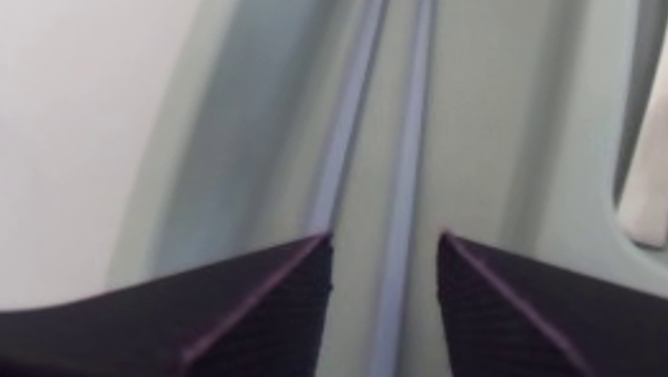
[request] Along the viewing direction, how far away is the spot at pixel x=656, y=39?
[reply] 5.5 inches
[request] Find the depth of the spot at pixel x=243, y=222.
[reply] 6.0 inches
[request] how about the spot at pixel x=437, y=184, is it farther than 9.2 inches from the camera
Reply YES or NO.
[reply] NO
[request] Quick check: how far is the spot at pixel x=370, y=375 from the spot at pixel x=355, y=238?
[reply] 1.4 inches
